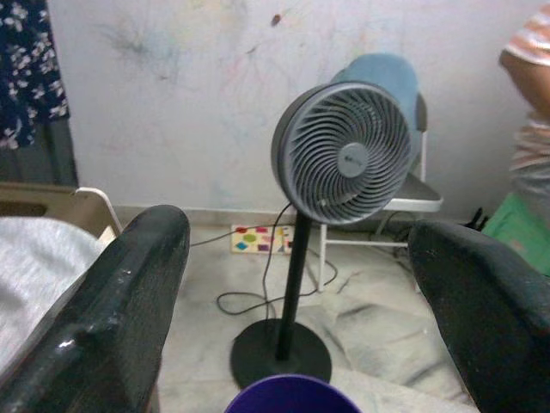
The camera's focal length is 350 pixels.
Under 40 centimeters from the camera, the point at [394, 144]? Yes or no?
No.
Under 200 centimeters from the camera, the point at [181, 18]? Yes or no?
Yes.
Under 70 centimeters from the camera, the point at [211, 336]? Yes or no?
No.
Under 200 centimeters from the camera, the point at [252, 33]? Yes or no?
Yes.
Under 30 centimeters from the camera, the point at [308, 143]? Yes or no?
No.
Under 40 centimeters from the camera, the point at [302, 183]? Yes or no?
No.
